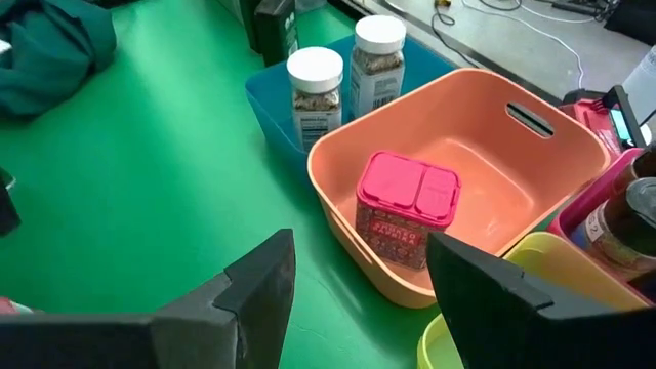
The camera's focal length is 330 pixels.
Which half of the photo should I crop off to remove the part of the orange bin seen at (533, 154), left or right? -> Right
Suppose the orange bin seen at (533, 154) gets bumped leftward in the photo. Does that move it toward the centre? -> Yes
